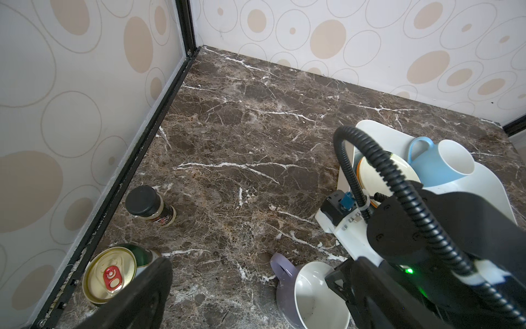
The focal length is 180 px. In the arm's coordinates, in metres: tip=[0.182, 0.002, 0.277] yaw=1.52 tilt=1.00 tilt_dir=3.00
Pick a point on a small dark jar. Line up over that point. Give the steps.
Small dark jar: at (145, 205)
Going straight down, the gripper lands at: (236, 277)
Offset right in the picture: about -0.137 m
Offset up in the picture: about 0.083 m
Picture right, in the arm's axes = (cos(yaw), sin(yaw)) = (cos(1.52), sin(1.52)) = (0.051, 0.999)
Picture up, in the arm's axes = (-sin(yaw), cos(yaw)) = (-0.999, 0.051)
Move = offset right * picture right + offset up * picture up = -0.137 * (0.051, 0.999) + 0.083 * (-0.999, 0.051) = (-0.090, -0.133) m
Target = tip + move = (0.182, 0.002) + (-0.090, -0.133) = (0.092, -0.131) m
Distance to move = sqrt((-0.090)^2 + (-0.133)^2) = 0.161 m
Already lined up (within 0.02 m)? 0.161 >= 0.02, so no
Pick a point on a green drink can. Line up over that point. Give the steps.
Green drink can: at (109, 275)
Going straight down, the gripper lands at: (236, 277)
Offset right in the picture: about -0.149 m
Offset up in the picture: about 0.002 m
Picture right, in the arm's axes = (cos(yaw), sin(yaw)) = (cos(1.52), sin(1.52)) = (0.051, 0.999)
Picture up, in the arm's axes = (-sin(yaw), cos(yaw)) = (-0.999, 0.051)
Move = offset right * picture right + offset up * picture up = -0.149 * (0.051, 0.999) + 0.002 * (-0.999, 0.051) = (-0.010, -0.149) m
Target = tip + move = (0.182, 0.002) + (-0.010, -0.149) = (0.172, -0.147) m
Distance to move = sqrt((-0.010)^2 + (-0.149)^2) = 0.149 m
Already lined up (within 0.02 m)? 0.149 >= 0.02, so no
